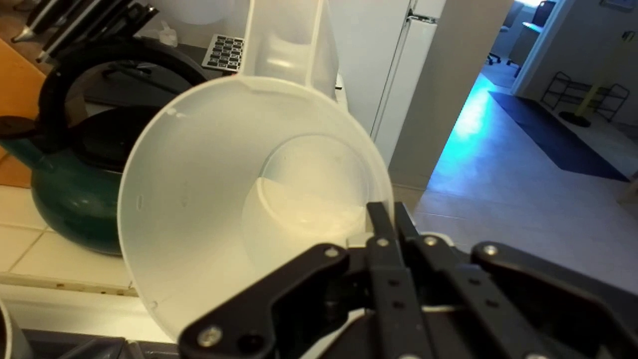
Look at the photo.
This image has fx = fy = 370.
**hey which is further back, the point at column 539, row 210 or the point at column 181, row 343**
the point at column 539, row 210

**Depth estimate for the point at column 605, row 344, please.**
9.2 cm

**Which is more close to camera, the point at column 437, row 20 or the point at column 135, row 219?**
the point at column 135, row 219

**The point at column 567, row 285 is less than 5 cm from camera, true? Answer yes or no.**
no

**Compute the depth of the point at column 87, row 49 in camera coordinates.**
34.1 cm

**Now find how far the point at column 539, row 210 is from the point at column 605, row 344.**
277.8 cm

